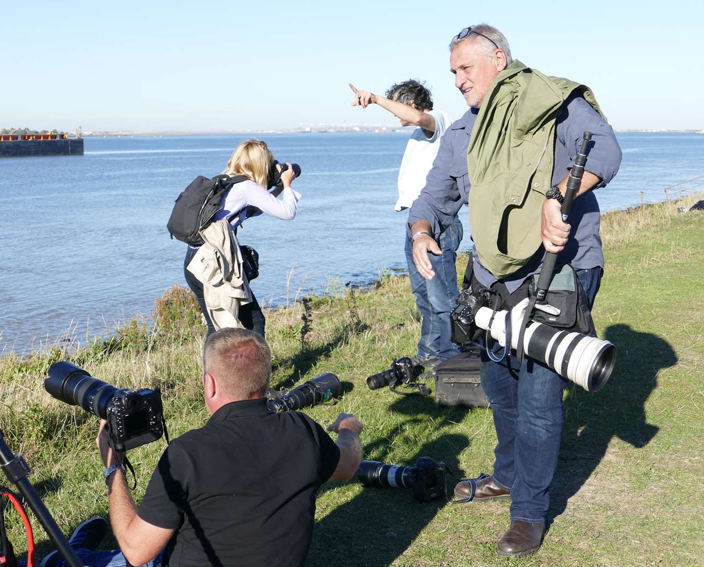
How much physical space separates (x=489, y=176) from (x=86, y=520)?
250 centimetres

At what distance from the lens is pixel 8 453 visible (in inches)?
72.2

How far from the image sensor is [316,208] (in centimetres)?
2988

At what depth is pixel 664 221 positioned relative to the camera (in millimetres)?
14664

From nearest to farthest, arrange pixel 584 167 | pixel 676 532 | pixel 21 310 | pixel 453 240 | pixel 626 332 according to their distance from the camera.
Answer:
pixel 584 167 → pixel 676 532 → pixel 453 240 → pixel 626 332 → pixel 21 310

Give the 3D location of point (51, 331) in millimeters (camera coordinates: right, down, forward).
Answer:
(-4782, 769, 11633)

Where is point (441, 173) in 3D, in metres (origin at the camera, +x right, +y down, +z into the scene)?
(0.45, -0.55, 3.66)

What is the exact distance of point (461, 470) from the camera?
4112mm

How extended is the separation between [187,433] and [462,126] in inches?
81.6

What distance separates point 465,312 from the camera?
127 inches

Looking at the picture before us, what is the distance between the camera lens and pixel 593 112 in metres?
2.92

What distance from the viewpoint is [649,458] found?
161 inches

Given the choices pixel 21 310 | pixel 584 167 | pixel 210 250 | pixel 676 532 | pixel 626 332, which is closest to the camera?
pixel 584 167

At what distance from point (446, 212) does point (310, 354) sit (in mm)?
3078

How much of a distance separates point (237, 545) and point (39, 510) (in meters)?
0.71

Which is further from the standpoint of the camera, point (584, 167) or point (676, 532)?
point (676, 532)

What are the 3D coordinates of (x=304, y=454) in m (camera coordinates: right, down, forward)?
(-0.15, 0.56, 2.37)

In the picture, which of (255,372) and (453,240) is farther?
(453,240)

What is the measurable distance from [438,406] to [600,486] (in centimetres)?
138

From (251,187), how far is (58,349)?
13.6 ft

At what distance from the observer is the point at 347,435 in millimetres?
2841

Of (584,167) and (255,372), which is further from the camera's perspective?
(584,167)

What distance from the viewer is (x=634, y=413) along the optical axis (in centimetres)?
472
